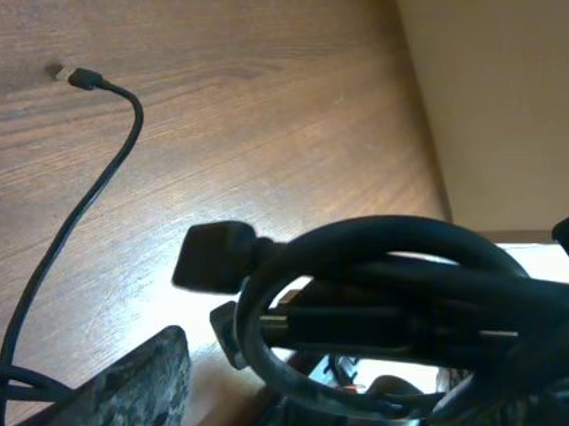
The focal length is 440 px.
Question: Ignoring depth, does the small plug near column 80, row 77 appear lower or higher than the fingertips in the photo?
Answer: higher

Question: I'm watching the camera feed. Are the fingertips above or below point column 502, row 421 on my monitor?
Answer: above

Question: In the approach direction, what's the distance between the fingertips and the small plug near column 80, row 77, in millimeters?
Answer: 276 mm

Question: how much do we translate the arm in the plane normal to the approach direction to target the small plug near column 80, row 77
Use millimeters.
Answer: left: 194 mm, then up: 8 mm

